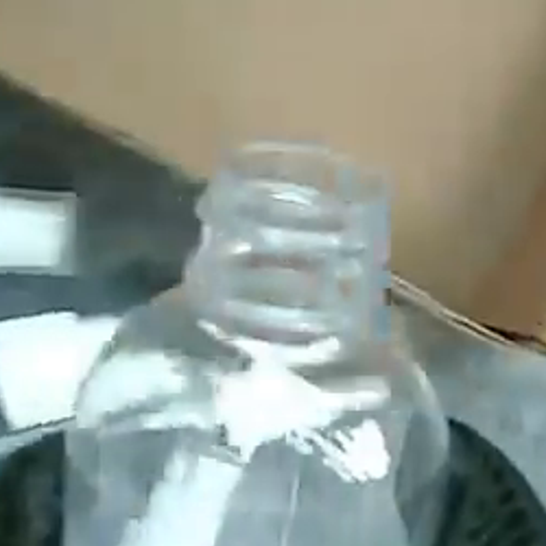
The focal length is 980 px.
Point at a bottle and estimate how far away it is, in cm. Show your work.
Position in the image: (258, 433)
Endpoints: (68, 462), (441, 488)
Apparent size = sqrt((441 - 68)**2 + (488 - 462)**2) = 374 px
Physical size ~ 4.4 cm
Depth = focal length * physical size / apparent size = 980 * 4.4 / 374 = 11.5 cm
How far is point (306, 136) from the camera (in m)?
0.221
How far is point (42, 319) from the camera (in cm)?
20.3
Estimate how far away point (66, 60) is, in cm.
21.6
